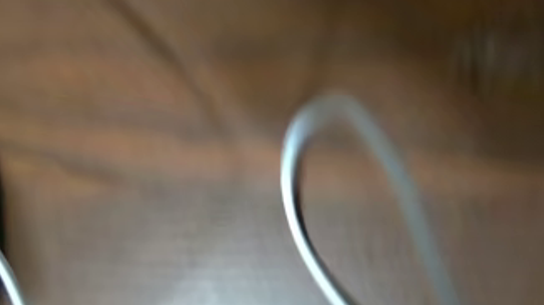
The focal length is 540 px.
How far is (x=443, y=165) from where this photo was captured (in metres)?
0.169

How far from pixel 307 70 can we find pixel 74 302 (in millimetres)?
118

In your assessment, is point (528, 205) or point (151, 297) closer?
point (528, 205)

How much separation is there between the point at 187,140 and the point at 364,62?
0.061 metres

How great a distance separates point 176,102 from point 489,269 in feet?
0.353

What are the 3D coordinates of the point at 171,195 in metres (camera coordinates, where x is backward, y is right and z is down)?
(-0.183, -0.035, 0.015)

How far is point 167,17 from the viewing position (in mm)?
181

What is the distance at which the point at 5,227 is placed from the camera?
19.5 cm

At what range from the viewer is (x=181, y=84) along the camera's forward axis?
18.1 cm

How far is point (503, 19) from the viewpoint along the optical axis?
0.165m

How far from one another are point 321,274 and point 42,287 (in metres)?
0.105

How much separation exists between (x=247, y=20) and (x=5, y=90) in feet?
0.314

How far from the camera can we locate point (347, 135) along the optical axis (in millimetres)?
173

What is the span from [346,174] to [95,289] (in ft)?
0.322

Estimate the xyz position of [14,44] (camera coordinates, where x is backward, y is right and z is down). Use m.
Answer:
(-0.191, -0.096, -0.041)

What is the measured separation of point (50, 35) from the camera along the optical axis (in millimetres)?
189

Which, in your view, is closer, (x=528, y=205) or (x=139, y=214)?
(x=528, y=205)

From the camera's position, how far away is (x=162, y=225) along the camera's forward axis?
0.184 metres

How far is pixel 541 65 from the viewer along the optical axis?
164 mm

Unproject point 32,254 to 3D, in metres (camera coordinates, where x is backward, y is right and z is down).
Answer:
(-0.194, -0.091, 0.039)
